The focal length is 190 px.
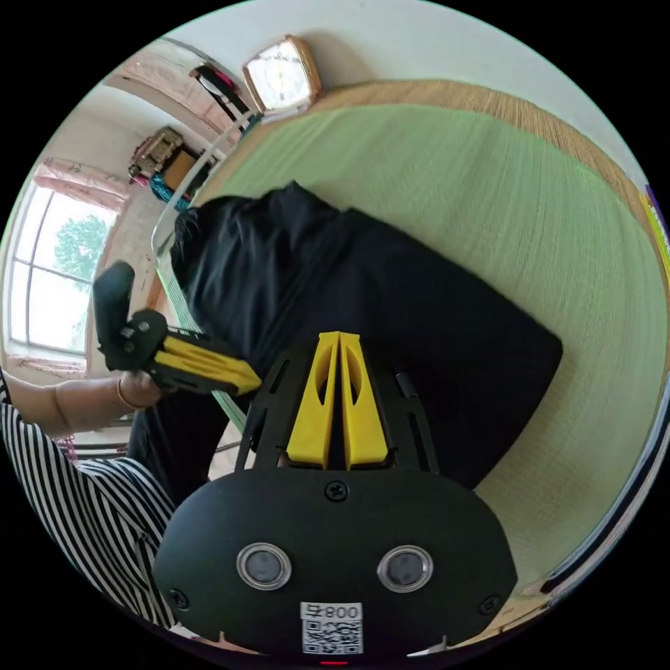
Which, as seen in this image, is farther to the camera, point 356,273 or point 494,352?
point 356,273

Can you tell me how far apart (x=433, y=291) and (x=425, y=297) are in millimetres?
10

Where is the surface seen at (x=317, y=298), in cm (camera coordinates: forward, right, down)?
(22.1, -2.1, -5.1)

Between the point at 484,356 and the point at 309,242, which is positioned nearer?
the point at 484,356

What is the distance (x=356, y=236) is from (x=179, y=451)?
1.616 ft

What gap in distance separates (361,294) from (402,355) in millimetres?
73

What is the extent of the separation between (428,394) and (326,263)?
17.9 centimetres

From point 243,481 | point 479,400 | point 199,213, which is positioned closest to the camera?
point 243,481

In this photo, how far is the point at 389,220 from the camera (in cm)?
21.0

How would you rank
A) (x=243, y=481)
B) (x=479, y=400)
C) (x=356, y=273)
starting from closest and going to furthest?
(x=243, y=481) < (x=479, y=400) < (x=356, y=273)

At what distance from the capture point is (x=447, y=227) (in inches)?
6.96

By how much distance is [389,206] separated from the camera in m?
0.212

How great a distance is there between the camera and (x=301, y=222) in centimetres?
24.9

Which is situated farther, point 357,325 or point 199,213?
point 199,213

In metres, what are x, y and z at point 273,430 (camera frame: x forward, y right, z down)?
(0.065, -0.023, 0.032)

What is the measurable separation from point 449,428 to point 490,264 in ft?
0.545

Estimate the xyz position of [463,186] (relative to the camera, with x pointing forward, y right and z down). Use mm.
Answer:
(167, 161, -197)

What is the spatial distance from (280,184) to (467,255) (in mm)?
387

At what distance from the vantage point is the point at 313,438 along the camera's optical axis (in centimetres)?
6.4

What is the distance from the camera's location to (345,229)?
0.216m

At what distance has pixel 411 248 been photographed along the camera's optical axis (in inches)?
7.25

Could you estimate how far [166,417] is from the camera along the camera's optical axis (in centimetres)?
29.3

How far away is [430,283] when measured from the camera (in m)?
0.172
